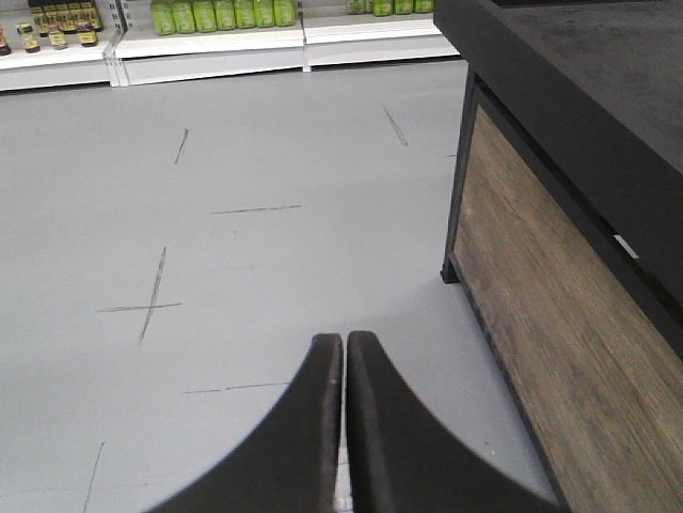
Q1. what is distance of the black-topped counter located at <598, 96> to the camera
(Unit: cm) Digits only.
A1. 57

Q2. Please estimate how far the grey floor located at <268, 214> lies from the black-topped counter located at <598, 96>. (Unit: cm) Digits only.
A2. 128

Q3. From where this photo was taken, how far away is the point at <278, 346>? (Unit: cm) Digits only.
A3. 129

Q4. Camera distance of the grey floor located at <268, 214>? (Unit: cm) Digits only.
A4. 174

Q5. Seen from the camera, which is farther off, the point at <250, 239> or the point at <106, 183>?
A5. point at <106, 183>

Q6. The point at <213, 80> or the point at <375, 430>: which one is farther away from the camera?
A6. point at <213, 80>

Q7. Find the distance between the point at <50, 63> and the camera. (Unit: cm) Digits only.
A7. 253

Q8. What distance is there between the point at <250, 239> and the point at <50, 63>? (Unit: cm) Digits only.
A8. 164

